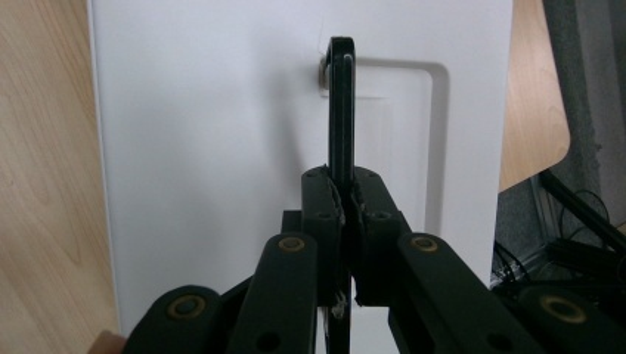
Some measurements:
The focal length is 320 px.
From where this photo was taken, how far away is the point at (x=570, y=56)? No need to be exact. 1149 mm
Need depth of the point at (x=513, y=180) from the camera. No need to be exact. 335 mm
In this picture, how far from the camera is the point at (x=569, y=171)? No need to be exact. 1202 mm
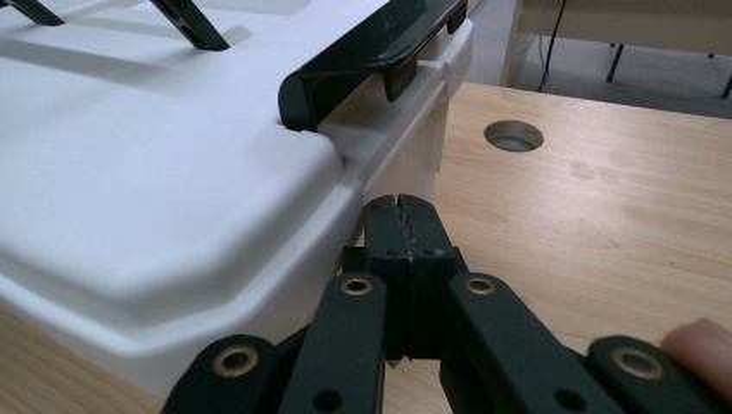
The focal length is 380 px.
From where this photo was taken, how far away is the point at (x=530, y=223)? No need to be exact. 253 mm
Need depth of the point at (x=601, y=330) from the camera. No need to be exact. 196 mm
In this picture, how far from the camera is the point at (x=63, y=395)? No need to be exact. 192 mm
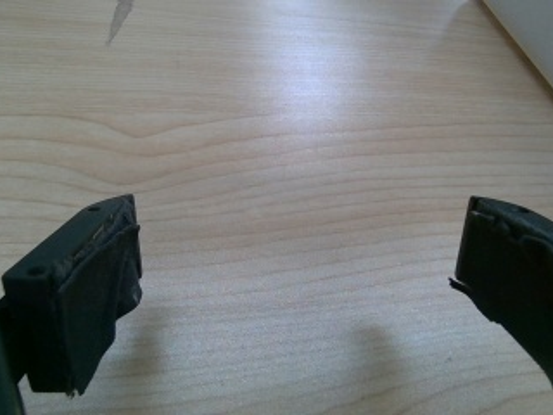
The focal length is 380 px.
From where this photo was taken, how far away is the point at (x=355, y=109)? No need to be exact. 177 mm
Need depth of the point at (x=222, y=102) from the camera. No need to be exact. 168 mm
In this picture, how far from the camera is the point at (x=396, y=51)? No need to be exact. 213 mm
